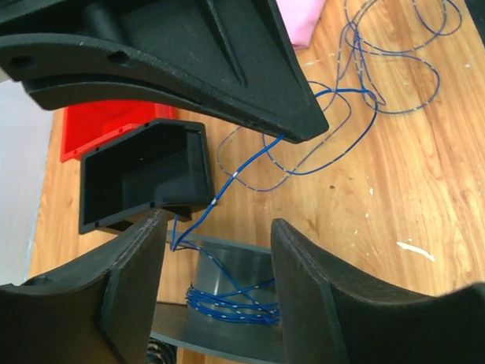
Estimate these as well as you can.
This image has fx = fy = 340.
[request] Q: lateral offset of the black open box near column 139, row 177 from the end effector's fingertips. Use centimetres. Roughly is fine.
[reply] Left 13 cm
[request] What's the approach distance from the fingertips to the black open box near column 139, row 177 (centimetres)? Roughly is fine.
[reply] 26 cm
